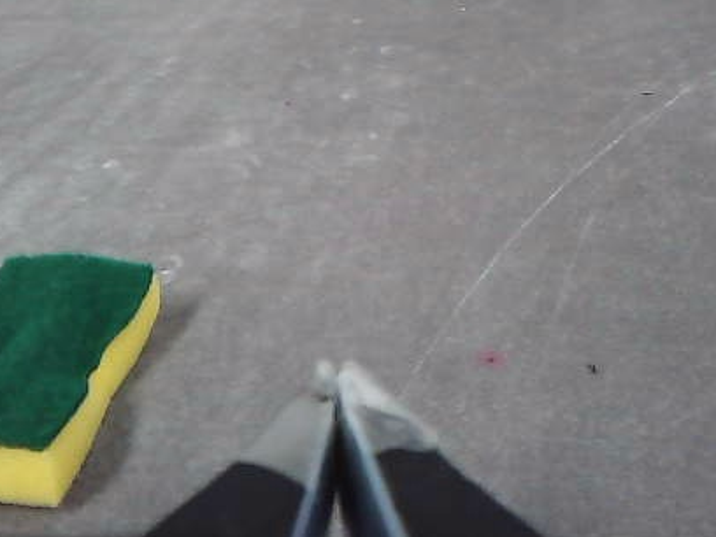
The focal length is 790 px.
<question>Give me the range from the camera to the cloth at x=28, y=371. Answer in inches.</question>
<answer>about 10.6 inches</answer>
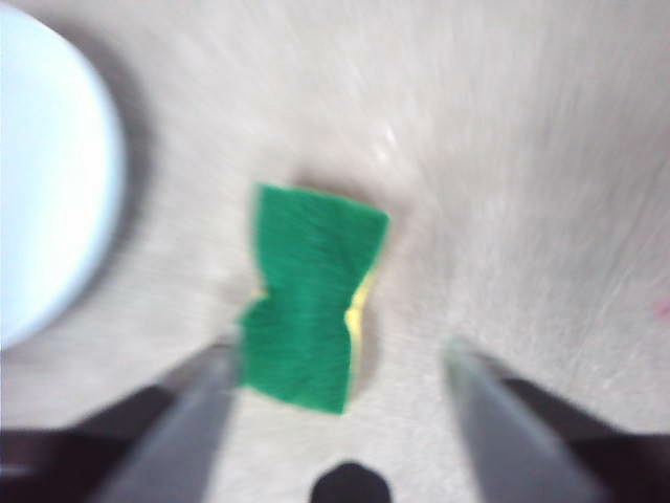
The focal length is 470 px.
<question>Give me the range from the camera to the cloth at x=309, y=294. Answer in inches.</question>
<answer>about 8.6 inches</answer>
